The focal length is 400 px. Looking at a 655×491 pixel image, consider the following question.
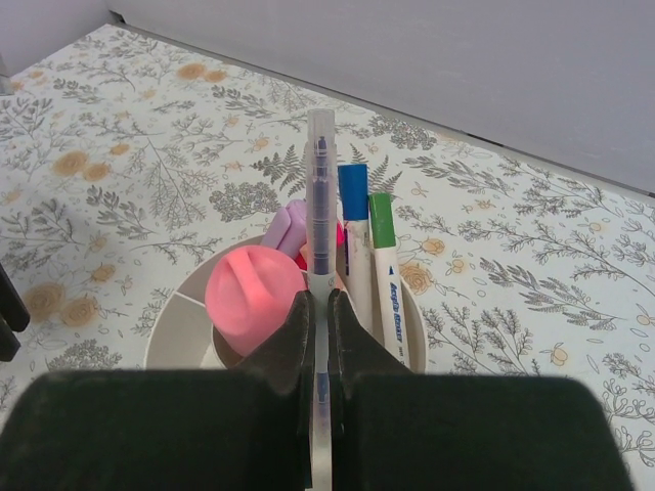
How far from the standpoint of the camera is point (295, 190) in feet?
1.316

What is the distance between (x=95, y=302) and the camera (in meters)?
0.343

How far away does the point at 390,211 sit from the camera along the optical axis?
22.2cm

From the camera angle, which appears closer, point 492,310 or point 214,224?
point 492,310

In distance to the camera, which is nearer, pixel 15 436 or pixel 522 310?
pixel 15 436

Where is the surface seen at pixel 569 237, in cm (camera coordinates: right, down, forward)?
(21.0, -1.1, 34.6)

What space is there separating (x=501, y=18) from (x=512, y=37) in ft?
0.063

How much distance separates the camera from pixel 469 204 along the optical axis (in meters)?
0.376

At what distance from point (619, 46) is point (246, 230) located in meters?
0.354

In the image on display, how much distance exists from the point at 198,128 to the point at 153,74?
15.3 cm

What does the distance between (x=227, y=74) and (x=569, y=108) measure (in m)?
0.409

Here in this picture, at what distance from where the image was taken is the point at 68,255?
14.76 inches

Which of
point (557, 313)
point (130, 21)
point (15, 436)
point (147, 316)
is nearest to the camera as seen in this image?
point (15, 436)

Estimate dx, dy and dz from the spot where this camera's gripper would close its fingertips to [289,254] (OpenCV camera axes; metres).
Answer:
(-0.020, -0.017, 0.074)

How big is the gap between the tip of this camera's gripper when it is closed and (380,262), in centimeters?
7.8

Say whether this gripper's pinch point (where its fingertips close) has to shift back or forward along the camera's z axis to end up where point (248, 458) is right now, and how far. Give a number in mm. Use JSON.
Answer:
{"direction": "back", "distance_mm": 114}

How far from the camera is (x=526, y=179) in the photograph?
38.8 centimetres

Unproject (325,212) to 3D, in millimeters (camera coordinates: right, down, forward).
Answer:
(-1, -12, 133)

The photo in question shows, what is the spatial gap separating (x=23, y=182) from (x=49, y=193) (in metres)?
0.044

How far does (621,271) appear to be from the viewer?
324mm

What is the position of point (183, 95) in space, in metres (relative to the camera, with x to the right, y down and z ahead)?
(-0.185, -0.198, 0.513)

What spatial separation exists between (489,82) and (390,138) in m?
0.113

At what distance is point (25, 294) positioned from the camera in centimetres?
35.3

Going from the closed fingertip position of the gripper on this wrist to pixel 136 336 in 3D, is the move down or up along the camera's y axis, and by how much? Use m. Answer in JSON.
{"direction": "down", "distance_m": 0.050}

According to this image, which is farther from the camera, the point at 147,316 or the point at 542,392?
the point at 147,316

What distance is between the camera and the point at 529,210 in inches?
14.42

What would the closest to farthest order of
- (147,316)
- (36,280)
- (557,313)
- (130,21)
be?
(557,313)
(147,316)
(36,280)
(130,21)
